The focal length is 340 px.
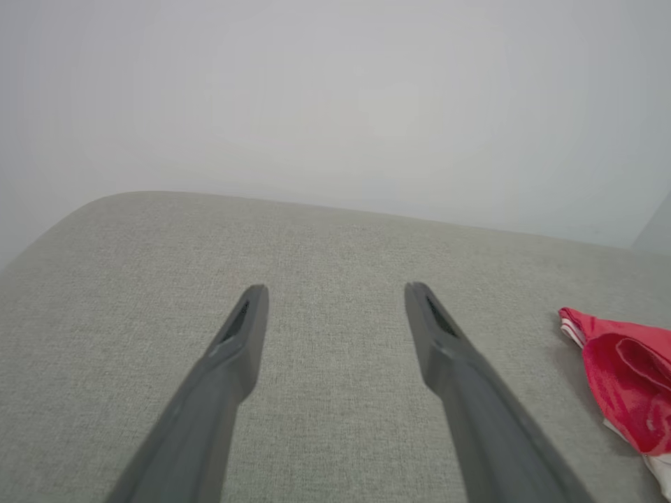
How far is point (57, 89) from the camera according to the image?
1.735 ft

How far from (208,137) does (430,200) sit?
0.418m

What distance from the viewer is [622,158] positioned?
63.9 centimetres

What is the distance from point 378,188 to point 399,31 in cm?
25.5

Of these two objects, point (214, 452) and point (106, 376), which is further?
point (106, 376)

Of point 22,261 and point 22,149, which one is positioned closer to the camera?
point 22,261

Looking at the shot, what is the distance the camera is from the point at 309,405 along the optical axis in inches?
8.64

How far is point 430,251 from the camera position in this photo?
392mm

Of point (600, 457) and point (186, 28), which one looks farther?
point (186, 28)

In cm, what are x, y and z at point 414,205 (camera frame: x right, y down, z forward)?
(15.0, -9.0, 65.9)

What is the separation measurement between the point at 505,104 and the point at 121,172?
2.247 feet

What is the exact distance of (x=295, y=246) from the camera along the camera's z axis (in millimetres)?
370

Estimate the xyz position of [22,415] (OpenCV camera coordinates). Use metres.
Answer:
(-0.187, 0.098, 0.198)

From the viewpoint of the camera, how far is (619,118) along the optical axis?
59.5 cm

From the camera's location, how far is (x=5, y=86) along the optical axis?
0.522 meters

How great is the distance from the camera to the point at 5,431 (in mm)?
189

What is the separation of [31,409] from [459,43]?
2.090 ft
